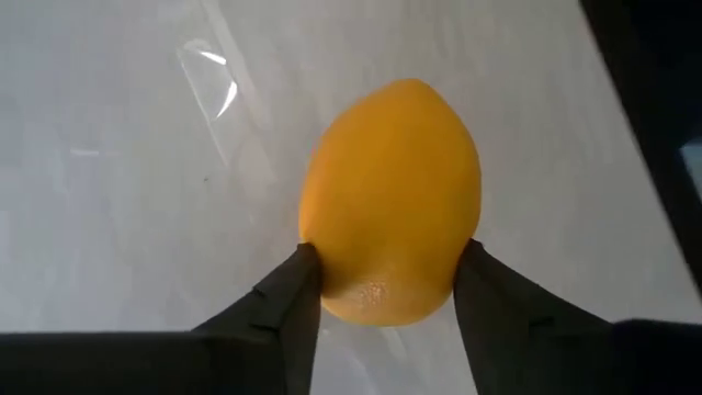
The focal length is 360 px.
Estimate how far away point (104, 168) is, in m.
0.13
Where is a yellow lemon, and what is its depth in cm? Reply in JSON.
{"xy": [392, 203], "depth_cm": 9.5}
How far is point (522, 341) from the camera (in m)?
0.06
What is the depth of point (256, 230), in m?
0.14
